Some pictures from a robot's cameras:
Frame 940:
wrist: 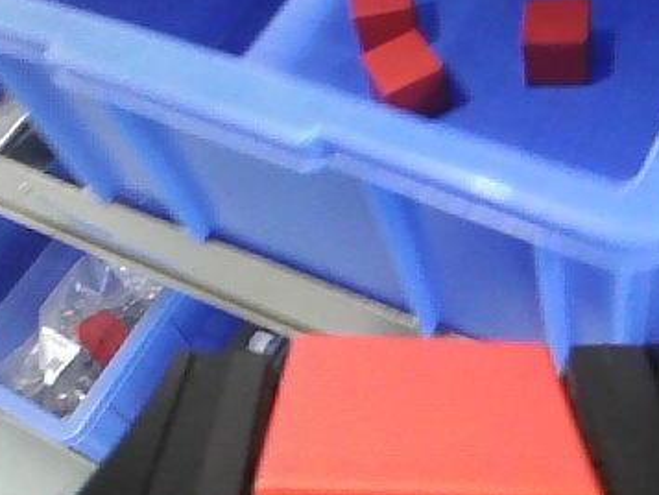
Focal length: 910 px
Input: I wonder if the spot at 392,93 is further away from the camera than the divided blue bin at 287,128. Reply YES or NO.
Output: YES.
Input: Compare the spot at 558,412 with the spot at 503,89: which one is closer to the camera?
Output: The spot at 558,412.
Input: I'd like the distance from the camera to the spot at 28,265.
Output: 128.6 centimetres.
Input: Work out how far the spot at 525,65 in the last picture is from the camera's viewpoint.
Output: 51.2 centimetres.
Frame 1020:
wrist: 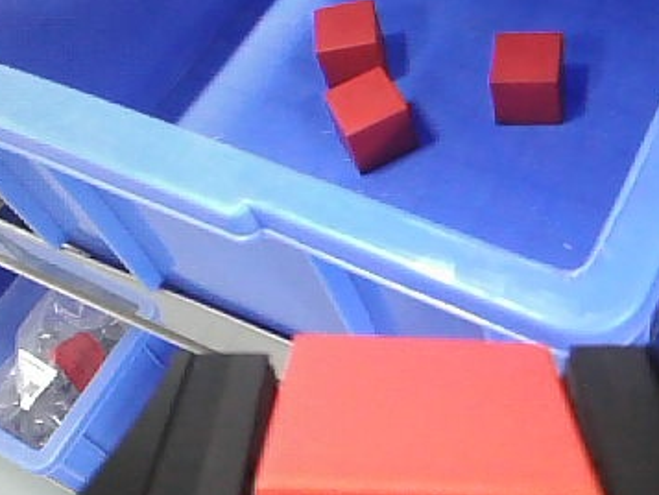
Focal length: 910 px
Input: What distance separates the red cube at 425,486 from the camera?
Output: 8.8 centimetres.
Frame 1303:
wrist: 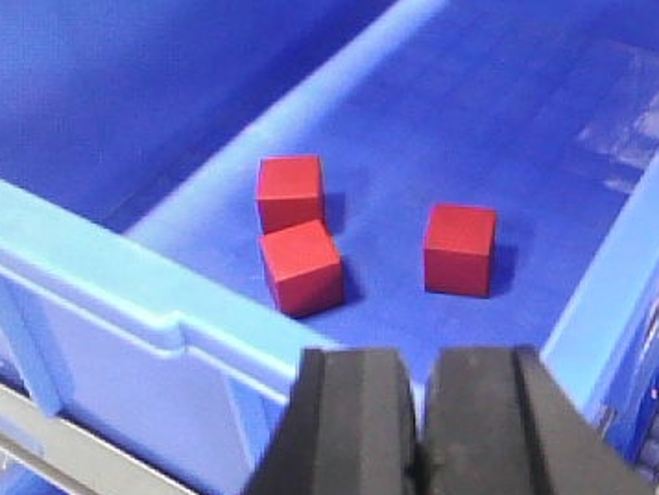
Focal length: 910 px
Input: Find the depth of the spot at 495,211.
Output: 49.1 centimetres.
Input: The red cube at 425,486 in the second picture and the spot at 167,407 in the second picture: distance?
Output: 2.9 centimetres.
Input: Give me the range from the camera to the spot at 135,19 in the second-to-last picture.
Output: 51.6 centimetres.
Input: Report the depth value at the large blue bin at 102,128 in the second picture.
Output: 31.2 centimetres.
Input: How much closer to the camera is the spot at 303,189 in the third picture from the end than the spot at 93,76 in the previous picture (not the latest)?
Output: 11.0 centimetres.
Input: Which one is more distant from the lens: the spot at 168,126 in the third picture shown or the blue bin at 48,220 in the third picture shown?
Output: The spot at 168,126 in the third picture shown.
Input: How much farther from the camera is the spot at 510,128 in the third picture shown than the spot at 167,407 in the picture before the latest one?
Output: 49.5 centimetres.
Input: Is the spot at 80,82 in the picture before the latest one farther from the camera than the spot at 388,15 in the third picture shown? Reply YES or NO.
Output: NO.
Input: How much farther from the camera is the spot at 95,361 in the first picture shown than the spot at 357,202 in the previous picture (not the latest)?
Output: 81.7 centimetres.
